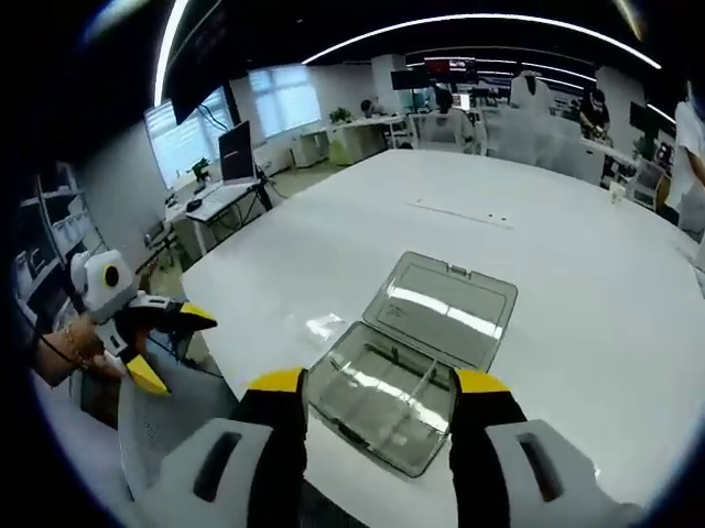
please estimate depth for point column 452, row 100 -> 167.3 centimetres
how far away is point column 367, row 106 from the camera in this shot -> 398.3 centimetres
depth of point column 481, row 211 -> 51.7 centimetres
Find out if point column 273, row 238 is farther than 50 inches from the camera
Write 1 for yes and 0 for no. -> 0
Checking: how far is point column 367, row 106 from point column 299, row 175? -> 209.4 centimetres
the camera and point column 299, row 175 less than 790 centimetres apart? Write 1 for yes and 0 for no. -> 1
